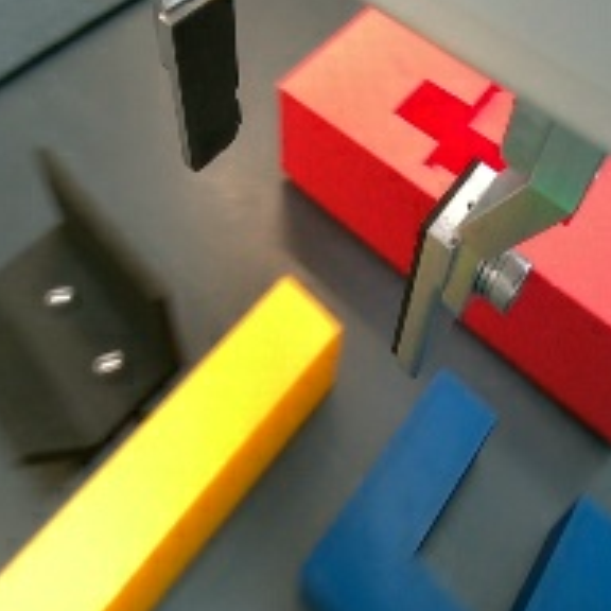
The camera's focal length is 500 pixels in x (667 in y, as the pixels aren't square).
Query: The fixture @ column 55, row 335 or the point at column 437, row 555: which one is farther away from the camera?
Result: the fixture @ column 55, row 335
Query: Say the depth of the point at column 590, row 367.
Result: about 23.9 cm
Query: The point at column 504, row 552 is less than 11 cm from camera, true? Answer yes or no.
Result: no
